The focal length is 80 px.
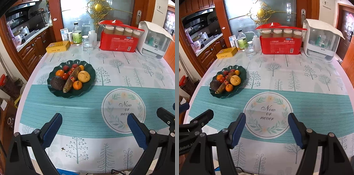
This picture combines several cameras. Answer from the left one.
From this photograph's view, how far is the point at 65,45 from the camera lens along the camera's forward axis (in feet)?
1.81

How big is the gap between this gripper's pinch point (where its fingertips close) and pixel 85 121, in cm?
18.5

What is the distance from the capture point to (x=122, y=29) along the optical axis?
397 millimetres

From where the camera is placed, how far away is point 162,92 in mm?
334

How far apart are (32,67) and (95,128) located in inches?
60.32

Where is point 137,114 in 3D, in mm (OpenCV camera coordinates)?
(206, 112, 287)

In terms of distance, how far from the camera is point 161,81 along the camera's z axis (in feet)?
1.23

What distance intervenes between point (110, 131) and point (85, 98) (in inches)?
6.68

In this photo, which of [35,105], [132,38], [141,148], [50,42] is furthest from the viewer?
[50,42]

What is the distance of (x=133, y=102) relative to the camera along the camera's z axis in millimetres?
318

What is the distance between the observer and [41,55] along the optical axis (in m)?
1.50

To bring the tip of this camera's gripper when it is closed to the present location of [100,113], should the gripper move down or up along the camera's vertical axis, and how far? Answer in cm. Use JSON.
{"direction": "down", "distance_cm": 5.9}

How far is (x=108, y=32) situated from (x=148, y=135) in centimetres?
53.7

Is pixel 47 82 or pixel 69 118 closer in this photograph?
pixel 69 118

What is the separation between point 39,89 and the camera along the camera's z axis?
15.28 inches

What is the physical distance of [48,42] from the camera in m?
1.67

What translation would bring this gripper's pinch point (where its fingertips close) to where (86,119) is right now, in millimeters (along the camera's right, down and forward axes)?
(-13, 78, 167)

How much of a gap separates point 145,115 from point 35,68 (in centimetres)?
71.1

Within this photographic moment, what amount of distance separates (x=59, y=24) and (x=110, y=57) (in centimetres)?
53.5

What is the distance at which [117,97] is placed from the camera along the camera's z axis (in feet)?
1.12

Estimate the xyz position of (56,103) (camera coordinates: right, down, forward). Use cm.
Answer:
(-13.7, 6.8, 33.9)

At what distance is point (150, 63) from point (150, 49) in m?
0.11

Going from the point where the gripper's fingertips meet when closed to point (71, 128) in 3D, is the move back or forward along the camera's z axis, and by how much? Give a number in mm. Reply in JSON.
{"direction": "forward", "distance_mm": 149}

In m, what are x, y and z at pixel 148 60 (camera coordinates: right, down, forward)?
(0.476, -0.216, 0.493)

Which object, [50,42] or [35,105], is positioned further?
[50,42]

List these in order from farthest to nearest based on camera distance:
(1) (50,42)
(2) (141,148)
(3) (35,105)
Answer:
(1) (50,42) > (3) (35,105) > (2) (141,148)

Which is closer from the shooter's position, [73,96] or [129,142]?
[129,142]
